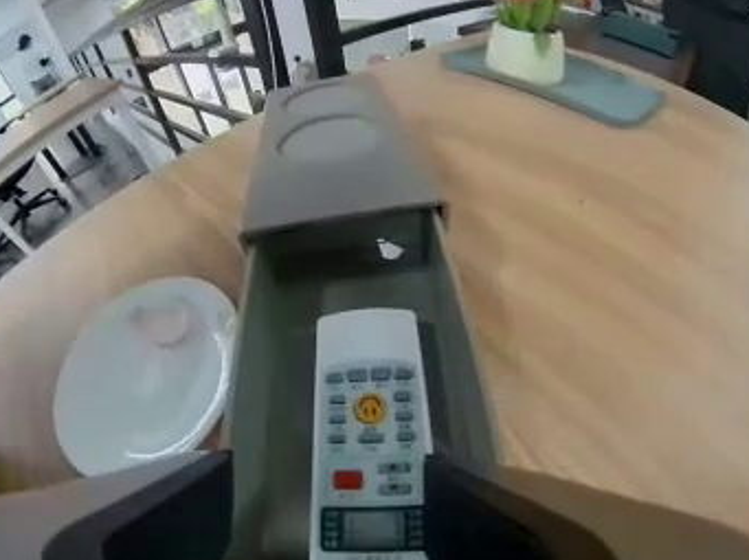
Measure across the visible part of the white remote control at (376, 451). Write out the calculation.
True size ≈ 4.9 cm
Opposite edges: (312, 451), (429, 451)
Size in the image = 429 − 312 = 117 px
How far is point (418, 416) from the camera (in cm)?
13.8
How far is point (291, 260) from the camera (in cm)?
20.4
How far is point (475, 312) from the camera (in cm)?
19.8
